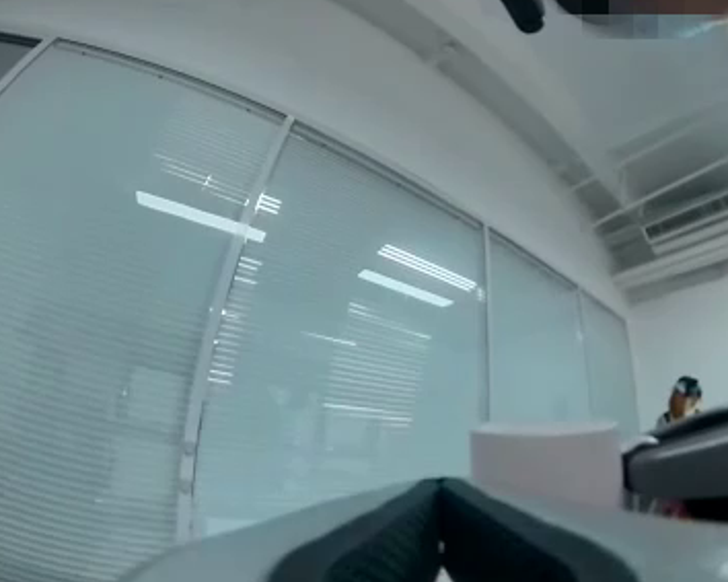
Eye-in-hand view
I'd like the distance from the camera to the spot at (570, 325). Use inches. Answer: About 78.0in.
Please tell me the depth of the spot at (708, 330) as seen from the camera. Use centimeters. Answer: About 196.1cm.
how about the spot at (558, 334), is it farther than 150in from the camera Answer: No.
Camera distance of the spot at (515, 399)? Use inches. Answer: About 57.4in.
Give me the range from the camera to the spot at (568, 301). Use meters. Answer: About 2.067m.
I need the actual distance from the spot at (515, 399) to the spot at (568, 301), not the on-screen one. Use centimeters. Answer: About 111.2cm.
